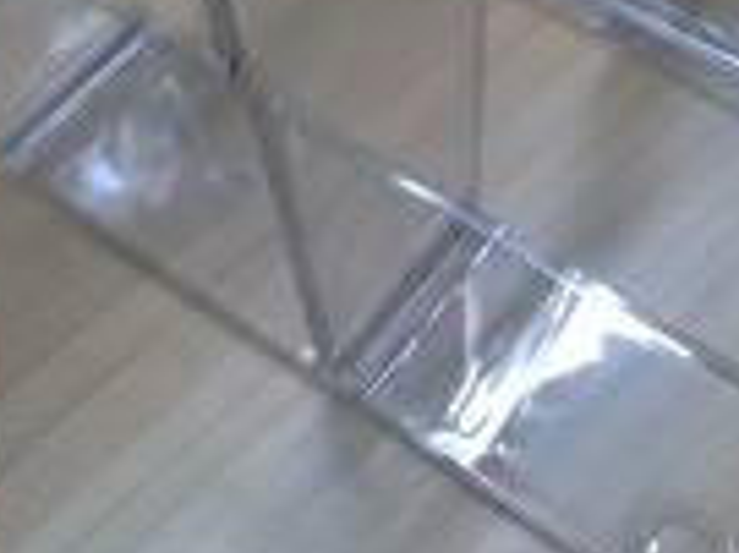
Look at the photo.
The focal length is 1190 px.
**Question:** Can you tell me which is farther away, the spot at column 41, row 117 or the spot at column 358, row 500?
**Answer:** The spot at column 41, row 117

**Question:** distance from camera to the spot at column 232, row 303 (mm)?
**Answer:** 212 millimetres

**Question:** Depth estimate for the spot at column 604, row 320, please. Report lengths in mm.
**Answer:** 203 millimetres

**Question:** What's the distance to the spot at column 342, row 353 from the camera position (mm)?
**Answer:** 204 millimetres

